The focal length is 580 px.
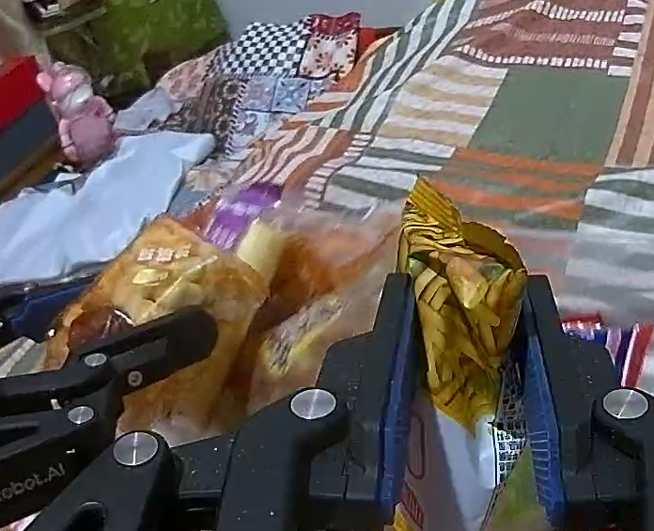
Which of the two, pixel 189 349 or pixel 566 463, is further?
pixel 189 349

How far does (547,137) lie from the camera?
41.3 centimetres

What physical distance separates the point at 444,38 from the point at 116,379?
1.674ft

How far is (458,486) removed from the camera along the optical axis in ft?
0.343

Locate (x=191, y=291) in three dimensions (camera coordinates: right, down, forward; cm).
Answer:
(-4.6, 1.0, 19.4)

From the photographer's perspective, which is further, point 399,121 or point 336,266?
point 399,121

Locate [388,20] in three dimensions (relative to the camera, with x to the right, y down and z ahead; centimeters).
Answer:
(16.7, -72.4, 161.0)

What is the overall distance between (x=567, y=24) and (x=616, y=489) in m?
0.511

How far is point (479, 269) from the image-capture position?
0.107m

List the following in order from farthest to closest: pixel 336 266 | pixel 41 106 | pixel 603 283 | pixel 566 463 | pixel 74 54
pixel 74 54, pixel 41 106, pixel 603 283, pixel 336 266, pixel 566 463

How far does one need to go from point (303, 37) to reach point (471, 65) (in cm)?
61.6

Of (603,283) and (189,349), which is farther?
(603,283)

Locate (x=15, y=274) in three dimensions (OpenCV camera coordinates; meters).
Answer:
(-0.472, 0.035, 0.787)

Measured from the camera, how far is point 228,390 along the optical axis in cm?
21.0

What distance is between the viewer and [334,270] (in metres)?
0.246

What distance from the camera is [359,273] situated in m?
0.236

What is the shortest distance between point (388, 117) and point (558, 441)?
0.447m

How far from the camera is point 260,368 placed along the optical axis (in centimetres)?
21.1

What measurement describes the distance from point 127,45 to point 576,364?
1.652m

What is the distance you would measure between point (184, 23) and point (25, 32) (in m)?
0.538

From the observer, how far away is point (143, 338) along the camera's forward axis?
17.2 cm

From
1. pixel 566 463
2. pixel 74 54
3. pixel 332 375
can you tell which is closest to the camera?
pixel 566 463

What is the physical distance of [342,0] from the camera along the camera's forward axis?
162.9cm
